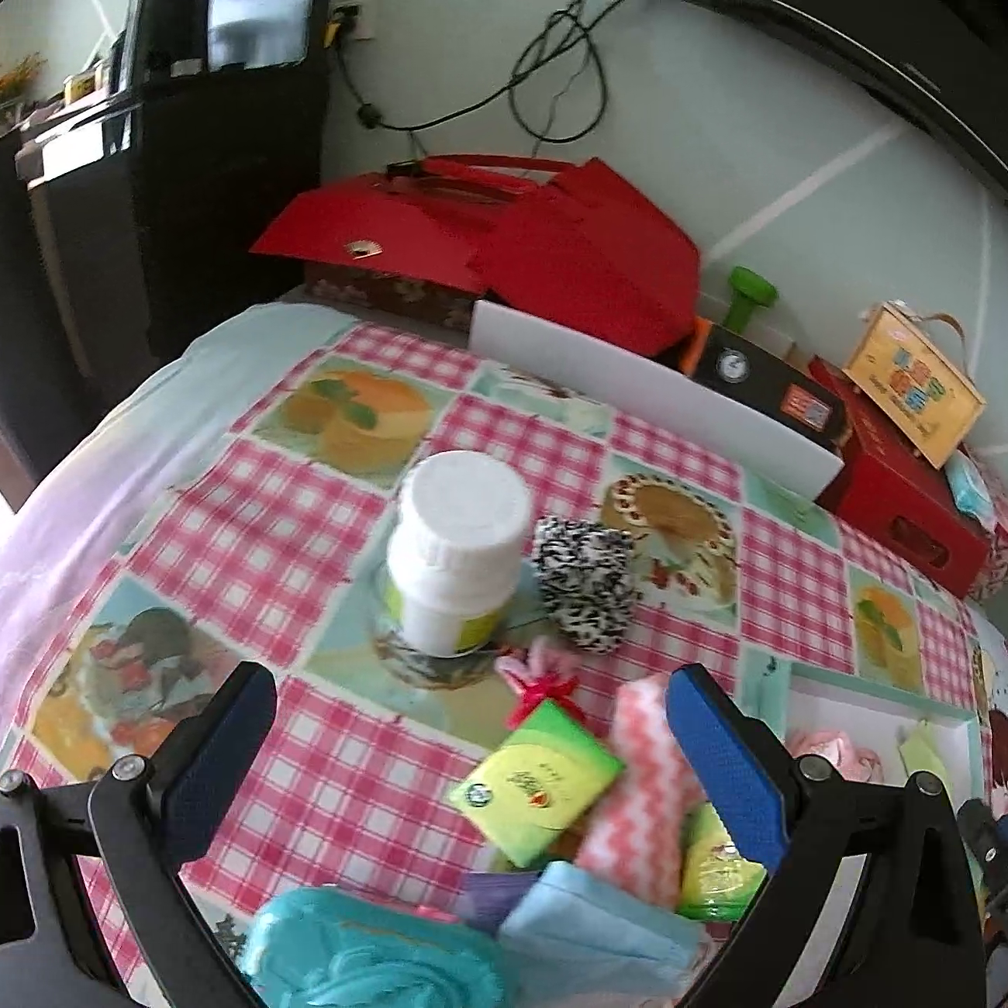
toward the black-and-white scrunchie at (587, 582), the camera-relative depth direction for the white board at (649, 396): closer
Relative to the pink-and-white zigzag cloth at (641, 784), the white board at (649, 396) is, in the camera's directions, 9.3 centimeters to the right, 23.9 centimeters up and 23.1 centimeters forward.
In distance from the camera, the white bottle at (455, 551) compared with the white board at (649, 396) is closer.
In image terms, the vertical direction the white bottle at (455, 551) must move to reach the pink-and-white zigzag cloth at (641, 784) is down.
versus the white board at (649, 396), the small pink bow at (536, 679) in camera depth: closer
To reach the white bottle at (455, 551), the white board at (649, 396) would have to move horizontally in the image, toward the left.
